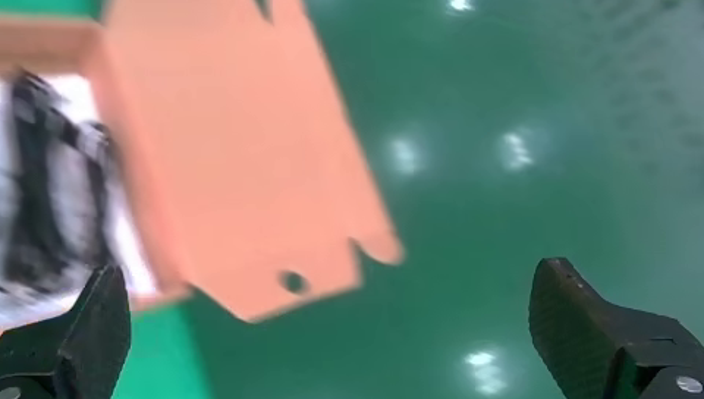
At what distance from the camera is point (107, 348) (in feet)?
0.410

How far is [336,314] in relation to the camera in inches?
25.54

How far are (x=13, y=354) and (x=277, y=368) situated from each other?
0.486 m

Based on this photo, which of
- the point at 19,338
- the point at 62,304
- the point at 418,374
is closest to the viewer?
the point at 19,338

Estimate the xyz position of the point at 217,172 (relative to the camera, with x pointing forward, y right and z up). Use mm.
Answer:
(568, -121, 24)

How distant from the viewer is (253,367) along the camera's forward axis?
0.555 meters

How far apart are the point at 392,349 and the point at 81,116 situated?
389 millimetres

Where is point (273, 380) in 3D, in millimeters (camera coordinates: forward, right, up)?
(565, -71, -164)

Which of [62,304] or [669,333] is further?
[62,304]

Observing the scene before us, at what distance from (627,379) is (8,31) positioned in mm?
495

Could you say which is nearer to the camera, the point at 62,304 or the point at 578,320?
the point at 578,320

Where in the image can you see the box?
[235, 167]

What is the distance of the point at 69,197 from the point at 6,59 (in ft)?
0.394

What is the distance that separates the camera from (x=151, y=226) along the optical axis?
518 millimetres

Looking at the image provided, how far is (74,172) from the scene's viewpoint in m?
0.501

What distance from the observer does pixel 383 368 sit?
2.173 feet

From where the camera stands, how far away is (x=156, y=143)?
21.14 inches

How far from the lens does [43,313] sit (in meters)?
0.445
